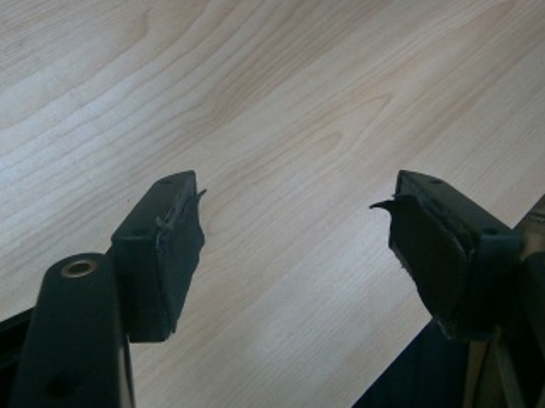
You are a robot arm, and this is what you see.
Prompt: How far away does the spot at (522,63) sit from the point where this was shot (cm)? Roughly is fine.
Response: I'd say 28 cm.

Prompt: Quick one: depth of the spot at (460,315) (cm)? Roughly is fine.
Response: I'd say 8 cm.

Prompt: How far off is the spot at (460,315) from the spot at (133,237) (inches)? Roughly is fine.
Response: My estimate is 3 in.

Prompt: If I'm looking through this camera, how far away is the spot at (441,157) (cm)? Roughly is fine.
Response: 25 cm from the camera.

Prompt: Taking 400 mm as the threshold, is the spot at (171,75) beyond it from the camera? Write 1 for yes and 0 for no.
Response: 0

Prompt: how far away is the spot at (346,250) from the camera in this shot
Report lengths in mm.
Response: About 227 mm.

